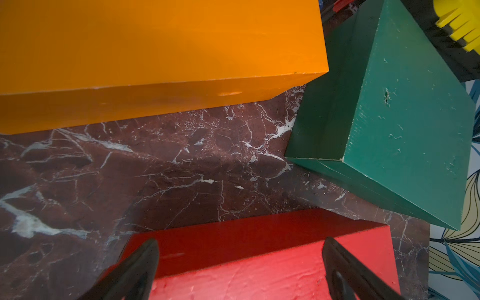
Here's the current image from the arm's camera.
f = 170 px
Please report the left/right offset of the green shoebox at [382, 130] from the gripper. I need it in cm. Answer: right 19.5 cm
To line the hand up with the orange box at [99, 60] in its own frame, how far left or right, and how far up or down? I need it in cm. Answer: left 9.3 cm and up 8.7 cm
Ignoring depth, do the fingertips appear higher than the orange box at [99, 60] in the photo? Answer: no
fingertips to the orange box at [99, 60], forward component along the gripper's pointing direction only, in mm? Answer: approximately 62 mm
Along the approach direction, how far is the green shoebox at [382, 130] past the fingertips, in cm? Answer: approximately 15.3 cm
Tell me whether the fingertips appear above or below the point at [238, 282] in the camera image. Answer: above
